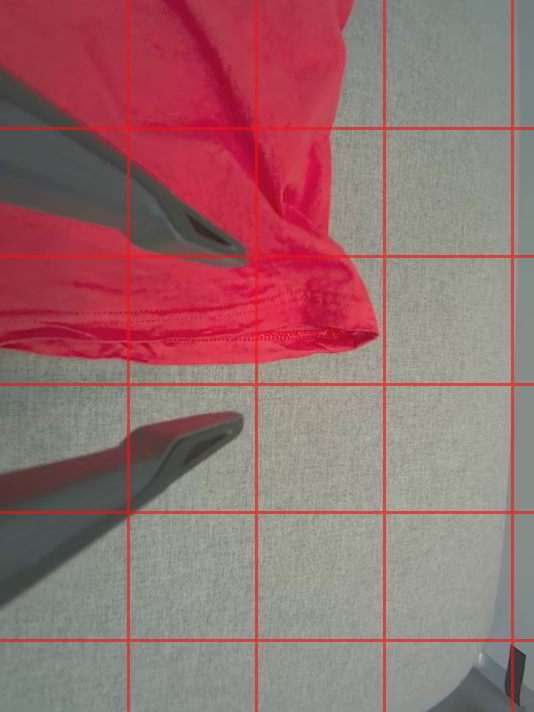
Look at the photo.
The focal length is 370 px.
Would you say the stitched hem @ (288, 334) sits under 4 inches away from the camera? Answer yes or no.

No

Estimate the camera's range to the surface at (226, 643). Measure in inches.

8.2

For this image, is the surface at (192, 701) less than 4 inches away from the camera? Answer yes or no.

No

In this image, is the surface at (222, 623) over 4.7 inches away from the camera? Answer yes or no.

Yes

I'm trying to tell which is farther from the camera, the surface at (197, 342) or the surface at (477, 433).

surface at (477, 433)

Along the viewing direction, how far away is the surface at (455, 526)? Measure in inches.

11.1

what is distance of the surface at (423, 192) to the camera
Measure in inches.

9.2

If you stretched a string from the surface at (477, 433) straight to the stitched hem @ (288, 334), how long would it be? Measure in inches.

7.5

